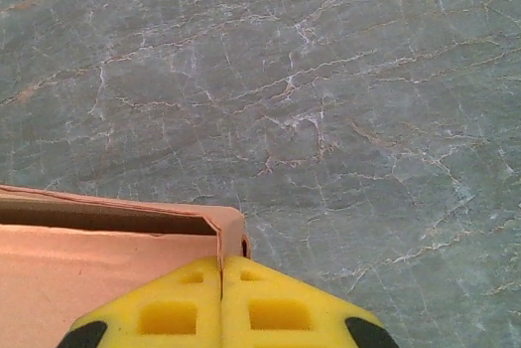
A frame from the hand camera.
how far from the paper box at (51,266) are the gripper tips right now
0.054 m.
